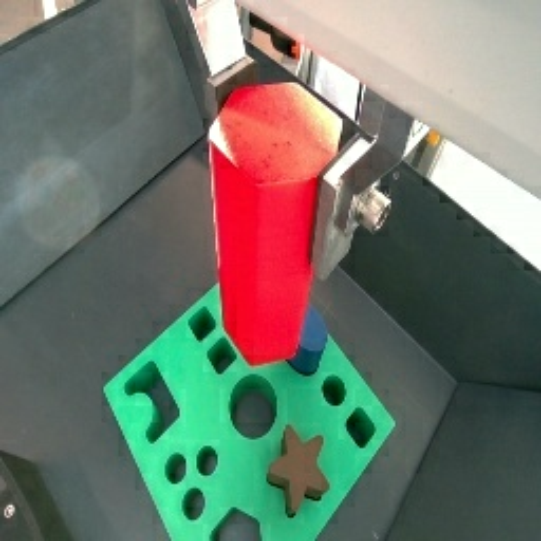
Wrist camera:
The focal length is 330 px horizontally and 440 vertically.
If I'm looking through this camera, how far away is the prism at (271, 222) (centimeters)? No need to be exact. Maybe 12 centimeters.
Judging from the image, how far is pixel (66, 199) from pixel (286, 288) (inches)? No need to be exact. Estimated: 18 inches.
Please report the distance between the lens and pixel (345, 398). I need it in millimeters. 367 millimeters.
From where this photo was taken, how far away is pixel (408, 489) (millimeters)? Close to 377 millimeters.
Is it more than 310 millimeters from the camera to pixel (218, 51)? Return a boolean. False
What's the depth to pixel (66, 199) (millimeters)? That's 478 millimeters.
